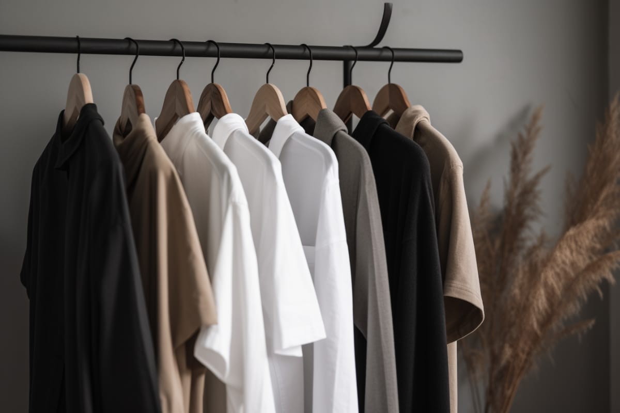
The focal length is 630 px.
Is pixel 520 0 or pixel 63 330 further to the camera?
pixel 520 0

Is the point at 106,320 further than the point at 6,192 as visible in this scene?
No

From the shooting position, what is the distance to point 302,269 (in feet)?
3.69

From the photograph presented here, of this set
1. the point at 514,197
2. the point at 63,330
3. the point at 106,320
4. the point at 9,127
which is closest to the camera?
the point at 106,320

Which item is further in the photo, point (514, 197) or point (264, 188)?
point (514, 197)

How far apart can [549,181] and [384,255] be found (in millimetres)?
1513

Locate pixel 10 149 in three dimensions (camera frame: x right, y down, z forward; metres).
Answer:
(-0.82, -0.15, 1.73)

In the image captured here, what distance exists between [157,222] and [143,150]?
153 millimetres

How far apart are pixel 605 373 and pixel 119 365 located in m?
2.18

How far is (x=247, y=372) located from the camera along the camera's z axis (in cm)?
105

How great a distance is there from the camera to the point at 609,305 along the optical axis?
99.3 inches

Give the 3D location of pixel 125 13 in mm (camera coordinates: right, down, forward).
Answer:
(-535, -560, 1832)

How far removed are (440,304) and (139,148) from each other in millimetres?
624

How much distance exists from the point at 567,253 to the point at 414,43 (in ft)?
2.91

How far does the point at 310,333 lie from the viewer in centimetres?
109

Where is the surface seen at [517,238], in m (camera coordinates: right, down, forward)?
(0.75, 0.12, 2.30)

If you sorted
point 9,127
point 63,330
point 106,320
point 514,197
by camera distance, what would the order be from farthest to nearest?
point 514,197
point 9,127
point 63,330
point 106,320

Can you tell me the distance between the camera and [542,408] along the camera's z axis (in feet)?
8.12

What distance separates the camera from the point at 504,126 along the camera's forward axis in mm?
2367

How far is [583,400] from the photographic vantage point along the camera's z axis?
8.23 feet

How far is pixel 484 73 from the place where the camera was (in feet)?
7.61

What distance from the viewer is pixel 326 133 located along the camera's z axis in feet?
4.25

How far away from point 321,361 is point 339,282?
0.15 m
